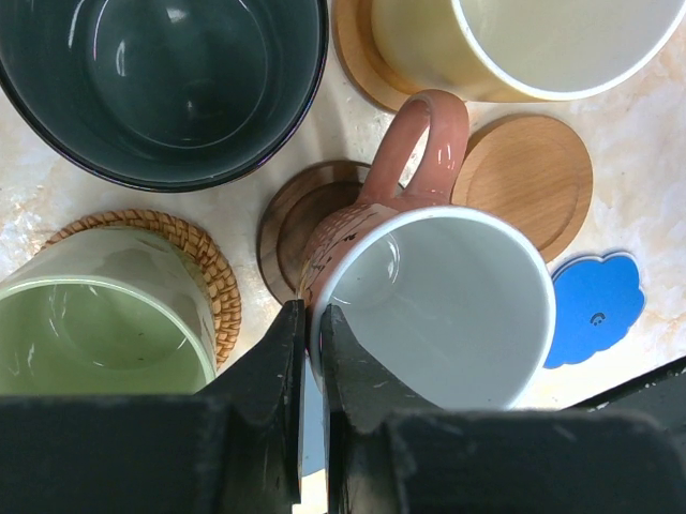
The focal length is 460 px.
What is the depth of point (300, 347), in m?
0.103
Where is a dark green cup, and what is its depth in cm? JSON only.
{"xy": [161, 87], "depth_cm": 20.1}
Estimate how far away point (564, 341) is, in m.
0.298
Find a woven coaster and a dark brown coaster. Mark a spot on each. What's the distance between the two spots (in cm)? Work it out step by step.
Woven coaster: at (193, 241), depth ~ 23.1 cm
Dark brown coaster: at (295, 221), depth ~ 23.8 cm
Gap in the image plane ~ 5.2 cm
Depth gap = 23.8 - 23.1 = 0.7 cm
Distance = sqrt(gap in the image plane**2 + depth gap**2) = sqrt(5.2**2 + 0.7**2) = 5.2 cm
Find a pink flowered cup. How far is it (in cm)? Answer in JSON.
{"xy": [440, 311], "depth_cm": 19.2}
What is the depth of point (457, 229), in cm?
15.8
